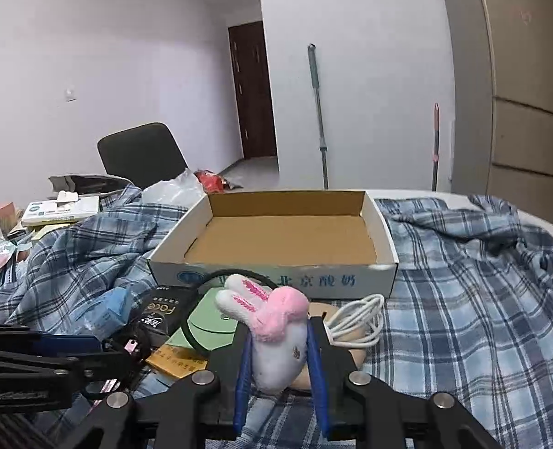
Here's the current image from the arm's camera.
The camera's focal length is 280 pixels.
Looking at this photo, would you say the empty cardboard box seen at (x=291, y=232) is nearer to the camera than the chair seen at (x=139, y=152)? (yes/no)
Yes.
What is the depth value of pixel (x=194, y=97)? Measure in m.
2.881
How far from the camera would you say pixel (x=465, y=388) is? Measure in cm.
13.7
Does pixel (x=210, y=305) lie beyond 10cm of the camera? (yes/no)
Yes.
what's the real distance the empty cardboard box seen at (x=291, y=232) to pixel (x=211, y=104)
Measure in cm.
338.0
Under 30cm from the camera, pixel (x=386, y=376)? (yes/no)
Yes.
